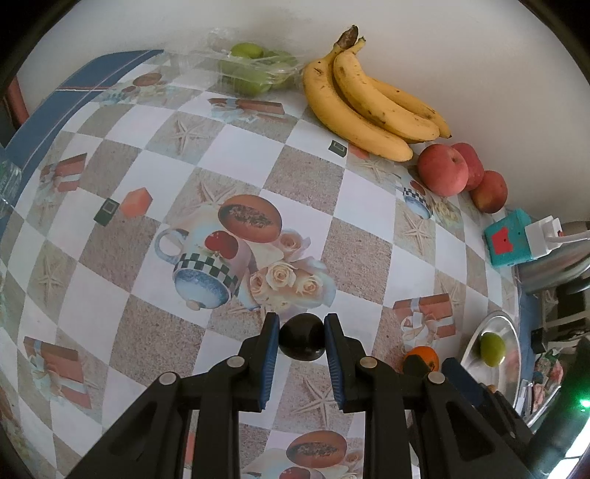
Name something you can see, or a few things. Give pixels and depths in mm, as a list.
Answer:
- dark plum (301, 342): 114 mm

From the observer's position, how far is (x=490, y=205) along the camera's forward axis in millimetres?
275

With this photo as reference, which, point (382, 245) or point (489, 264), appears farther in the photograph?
point (489, 264)

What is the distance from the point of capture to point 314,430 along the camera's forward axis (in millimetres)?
140

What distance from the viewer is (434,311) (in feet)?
0.668

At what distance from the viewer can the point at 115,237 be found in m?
0.139

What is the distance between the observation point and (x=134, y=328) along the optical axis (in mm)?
127

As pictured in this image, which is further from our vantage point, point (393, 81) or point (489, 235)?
point (489, 235)

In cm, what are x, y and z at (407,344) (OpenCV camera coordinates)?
(10.1, 8.0, 18.4)

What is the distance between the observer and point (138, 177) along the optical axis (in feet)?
0.516

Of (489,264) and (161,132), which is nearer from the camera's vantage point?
(161,132)

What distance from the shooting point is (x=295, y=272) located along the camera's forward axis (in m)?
0.174

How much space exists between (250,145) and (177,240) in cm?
11.4

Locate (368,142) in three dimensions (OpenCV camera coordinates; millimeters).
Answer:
(79, -133, 224)

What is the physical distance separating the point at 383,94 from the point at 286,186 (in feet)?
0.593

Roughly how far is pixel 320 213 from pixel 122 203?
178 mm

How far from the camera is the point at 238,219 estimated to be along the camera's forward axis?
174 millimetres

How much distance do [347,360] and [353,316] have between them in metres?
0.098
